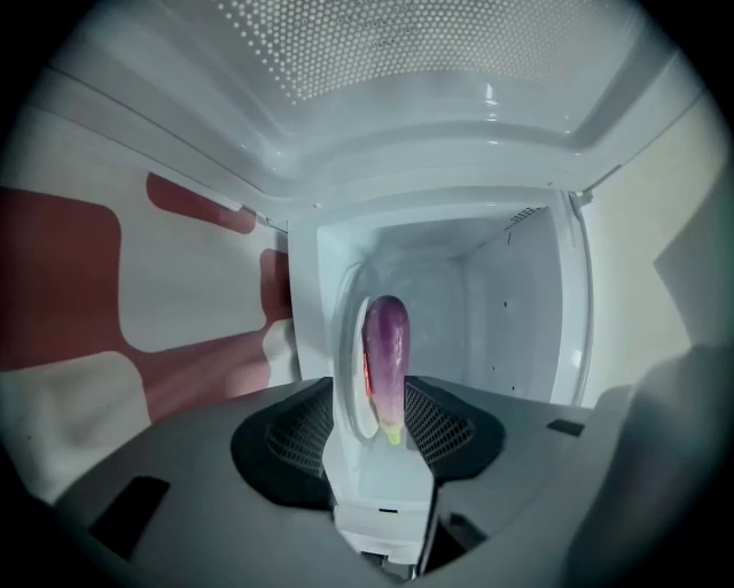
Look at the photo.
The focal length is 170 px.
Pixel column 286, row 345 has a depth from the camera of 5.1 inches.
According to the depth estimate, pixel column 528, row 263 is 5.0 inches from the camera.
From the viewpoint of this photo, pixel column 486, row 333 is 9.5 inches away.
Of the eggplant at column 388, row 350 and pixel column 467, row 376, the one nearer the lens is the eggplant at column 388, row 350.
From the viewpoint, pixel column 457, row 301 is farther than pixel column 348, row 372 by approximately 7.2 inches.
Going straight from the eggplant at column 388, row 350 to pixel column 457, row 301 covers 9.7 inches.
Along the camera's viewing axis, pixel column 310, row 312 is 5.0 inches out.
